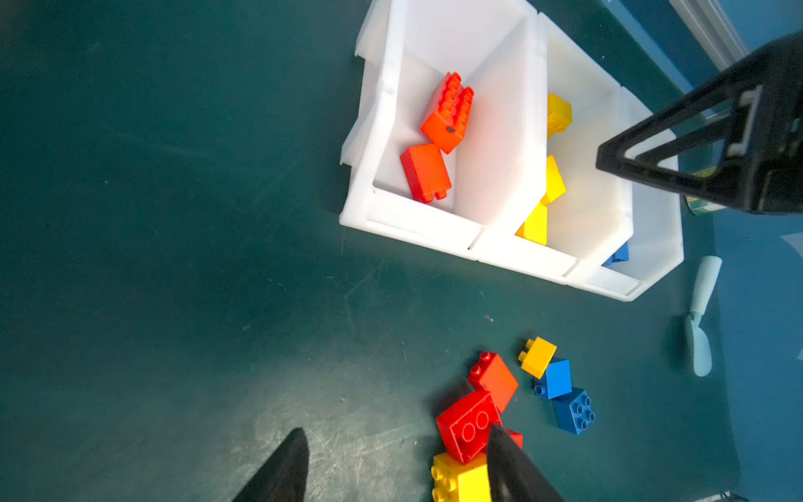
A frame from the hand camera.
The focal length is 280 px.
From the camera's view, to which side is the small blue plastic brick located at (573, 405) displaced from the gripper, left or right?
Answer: Right
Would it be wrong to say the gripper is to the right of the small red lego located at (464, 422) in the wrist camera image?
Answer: Yes
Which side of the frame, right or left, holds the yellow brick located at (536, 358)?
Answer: Right
